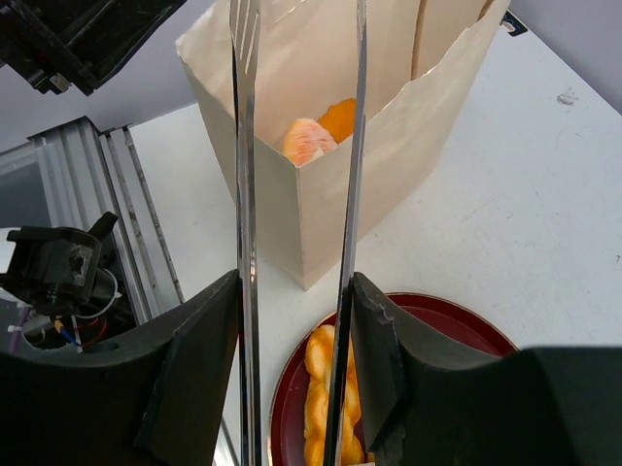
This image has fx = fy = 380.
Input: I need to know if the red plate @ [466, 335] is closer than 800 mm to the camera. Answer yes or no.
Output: yes
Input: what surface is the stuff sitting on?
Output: It's all on a flat white tabletop.
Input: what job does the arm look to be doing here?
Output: Moving items between a bag and a plate.
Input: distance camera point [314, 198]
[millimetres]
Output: 267
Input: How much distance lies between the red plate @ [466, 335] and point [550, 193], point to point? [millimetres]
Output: 244
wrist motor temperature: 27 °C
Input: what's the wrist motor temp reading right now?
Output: The wrist motor is reading 27 °C.
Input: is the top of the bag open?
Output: Yes, the bag's top is open.
